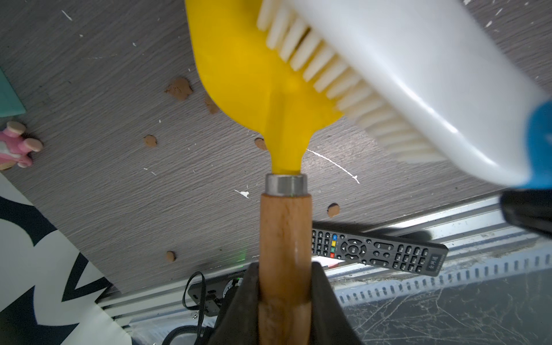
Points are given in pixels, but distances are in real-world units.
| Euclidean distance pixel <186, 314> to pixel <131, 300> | 0.10 metres |
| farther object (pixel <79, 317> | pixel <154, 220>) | pixel <79, 317> |
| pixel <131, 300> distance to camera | 0.35 metres |
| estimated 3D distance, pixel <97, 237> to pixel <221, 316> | 0.22 metres |
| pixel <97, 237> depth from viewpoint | 0.30 metres |
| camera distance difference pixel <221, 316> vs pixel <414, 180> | 0.07 metres |
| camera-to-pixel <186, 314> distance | 0.35 metres |
